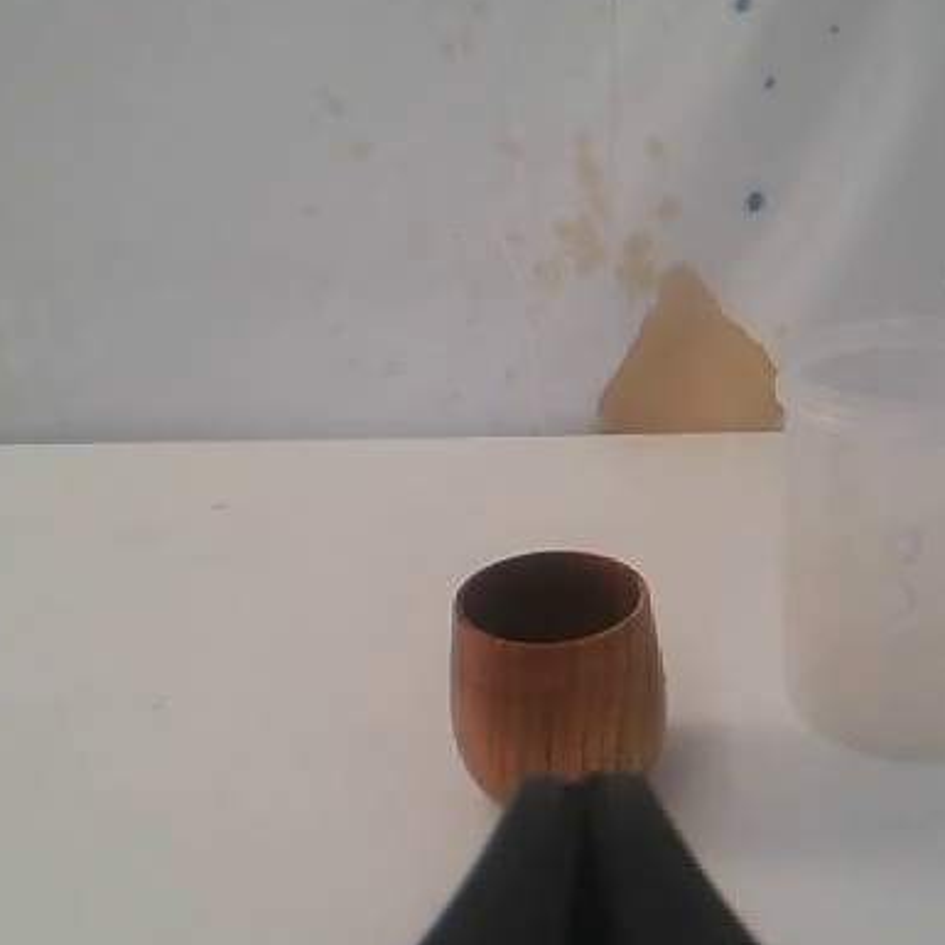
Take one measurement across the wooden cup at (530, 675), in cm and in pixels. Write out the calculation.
True span: about 6.8 cm
Edge pixels: (451, 690), (659, 652)
Span in pixels = sqrt((659 - 451)^2 + (690 - 652)^2) = 211 px
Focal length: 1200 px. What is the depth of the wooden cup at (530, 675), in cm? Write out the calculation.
Depth = focal length * true span / span in pixels = 1200 * 6.8 / 211 = 38.7 cm
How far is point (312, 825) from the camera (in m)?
0.427
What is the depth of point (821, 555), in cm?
41.5
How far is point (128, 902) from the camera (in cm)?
39.7
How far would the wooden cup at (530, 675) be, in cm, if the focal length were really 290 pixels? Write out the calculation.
Depth = focal length * true span / span in pixels = 290 * 6.8 / 211 = 9.3 cm
